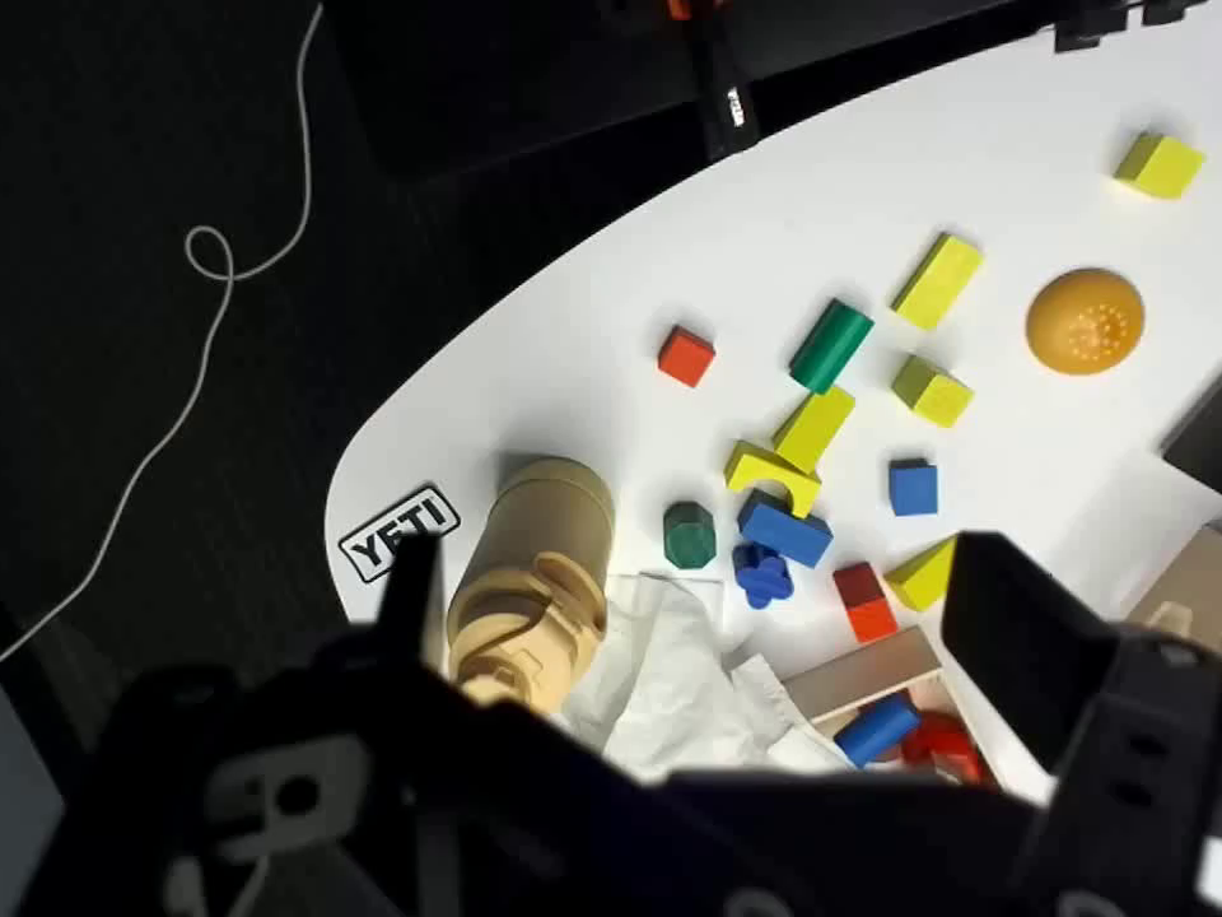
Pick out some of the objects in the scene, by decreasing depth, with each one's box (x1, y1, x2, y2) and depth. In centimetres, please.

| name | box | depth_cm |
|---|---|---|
| cardboard box | [783, 628, 995, 786] | 68.2 |
| red block | [832, 563, 897, 644] | 66.5 |
| blue block | [738, 490, 834, 568] | 66.3 |
| green block | [663, 502, 717, 569] | 66.2 |
| blue block | [888, 460, 938, 516] | 66.2 |
| blue block | [733, 544, 793, 609] | 66.1 |
| red block | [900, 712, 987, 785] | 65.8 |
| yellow block | [724, 442, 821, 518] | 65.3 |
| yellow block | [773, 386, 854, 473] | 64.9 |
| blue block | [835, 693, 920, 768] | 64.8 |
| red block | [658, 326, 715, 387] | 63.8 |
| green block | [790, 299, 873, 395] | 61.8 |
| yellow block | [892, 355, 973, 428] | 61.2 |
| orange dome | [1026, 269, 1144, 374] | 60.8 |
| yellow block | [894, 233, 983, 330] | 60.3 |
| yellow block | [1115, 132, 1205, 199] | 56.4 |
| tan water bottle | [447, 458, 614, 713] | 48.8 |

